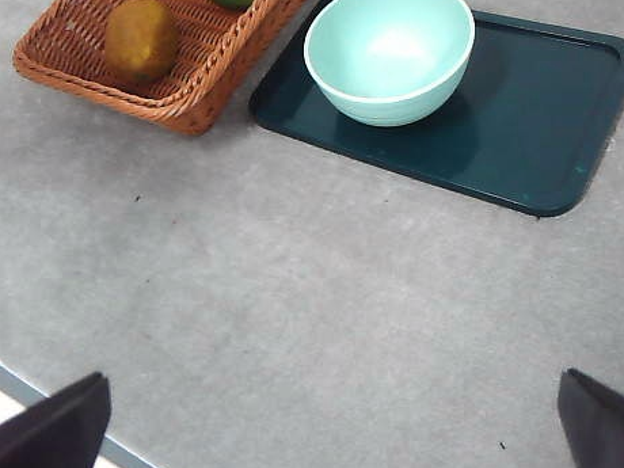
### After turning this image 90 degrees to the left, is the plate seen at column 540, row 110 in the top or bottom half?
top

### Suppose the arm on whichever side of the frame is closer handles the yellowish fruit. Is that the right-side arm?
no

